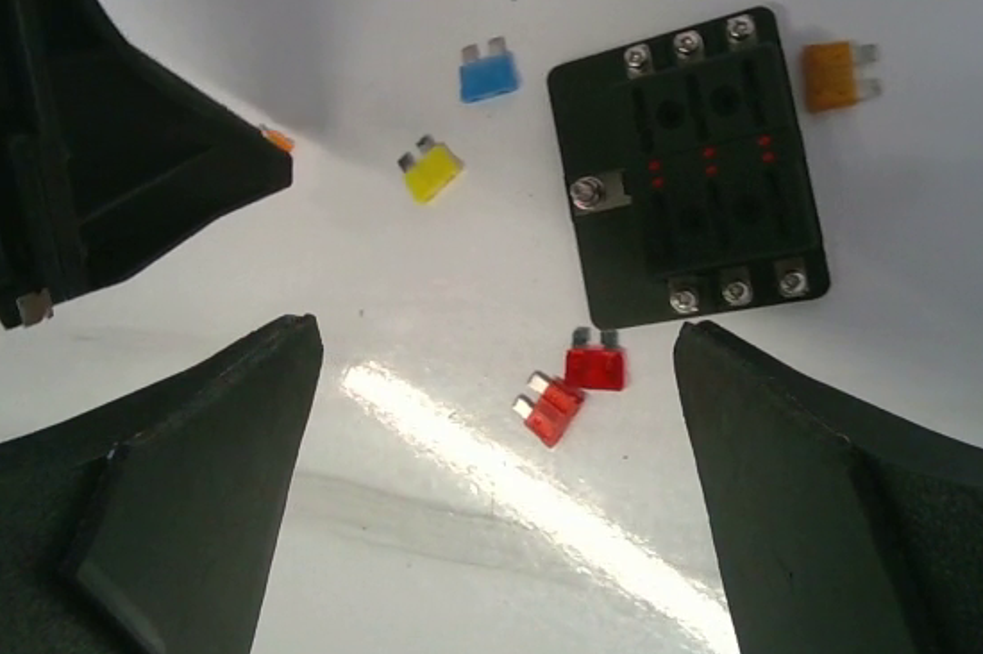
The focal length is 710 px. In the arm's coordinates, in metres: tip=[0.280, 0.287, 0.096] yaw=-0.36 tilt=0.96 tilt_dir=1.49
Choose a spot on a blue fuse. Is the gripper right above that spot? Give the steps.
Blue fuse: pixel (488, 75)
Going straight down, the gripper lands at: (585, 313)
Error right in the image ≈ -0.032 m
Error up in the image ≈ 0.078 m
Image right, in the arm's axes = (cos(yaw), sin(yaw)) = (cos(-0.36), sin(-0.36)) = (0.936, -0.352)
Image up, in the arm's axes = (-sin(yaw), cos(yaw)) = (0.352, 0.936)
Move = error right · image right + error up · image up = -0.032 · (0.936, -0.352) + 0.078 · (0.352, 0.936) = (-0.002, 0.084) m
New position = tip + move = (0.280, 0.287) + (-0.002, 0.084) = (0.278, 0.371) m
Distance to move = √((-0.002)² + 0.084²) = 0.084 m
Lined up (within 0.02 m)? 0.084 ≥ 0.02, so no
